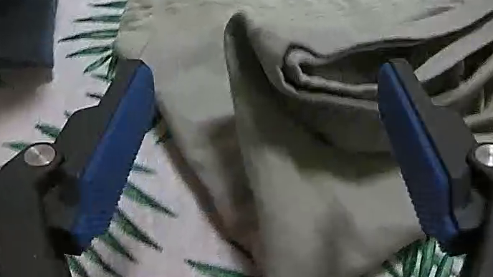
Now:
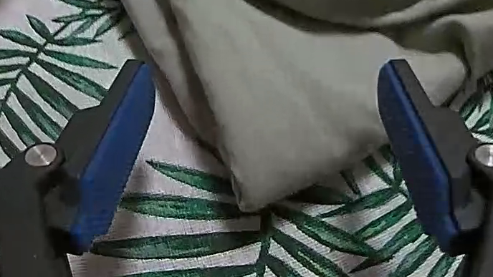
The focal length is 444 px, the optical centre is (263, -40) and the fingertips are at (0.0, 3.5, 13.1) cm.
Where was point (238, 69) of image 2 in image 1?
[268, 169]
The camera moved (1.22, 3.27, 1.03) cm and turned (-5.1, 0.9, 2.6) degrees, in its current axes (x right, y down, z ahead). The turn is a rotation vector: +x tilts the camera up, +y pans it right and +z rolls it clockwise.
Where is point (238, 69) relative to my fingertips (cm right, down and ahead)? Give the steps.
Match in image 1: (268, 169)
Lens distortion: too large to triangulate
Estimated depth ≈ 13.7 cm
Right of the camera = (x − centre x) × depth ÷ focal length = (238 − 263) × 13.7 ÷ 444 = -0.8 cm
Down from the camera = (y − centre y) × depth ÷ focal length = (69 − (-40)) × 13.7 ÷ 444 = 3.4 cm
Offset = (right, down, depth) − fingertips = (-0.8, 3.4, 13.7) − (0.0, 3.5, 13.1) = (-0.8, -0.1, 0.6) cm
Would closing now pinch that exact spot? maybe
